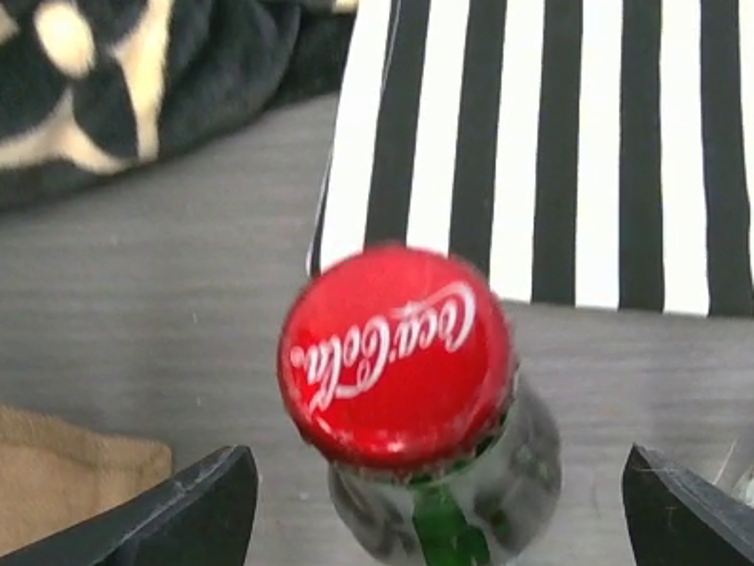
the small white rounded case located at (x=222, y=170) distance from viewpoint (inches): no small white rounded case in this image
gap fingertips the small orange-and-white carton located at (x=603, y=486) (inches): not in frame
red-capped bottle position in the image: (x=397, y=359)
